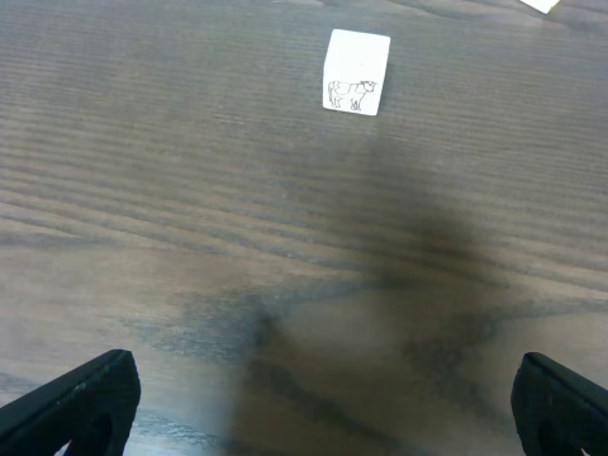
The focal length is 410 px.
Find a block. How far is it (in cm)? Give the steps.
Location: (354, 74)
Edge pixels: (348, 112), (360, 33)
Span in pixels = sqrt((360 - 348)^2 + (112 - 33)^2) = 80 px
True span: about 4.0 cm
Distance from the camera = focal length * true span / span in pixels = 410 * 4.0 / 80 = 20.5 cm
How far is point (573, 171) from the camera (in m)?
0.215
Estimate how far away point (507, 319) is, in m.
0.181
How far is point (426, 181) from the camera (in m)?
0.210
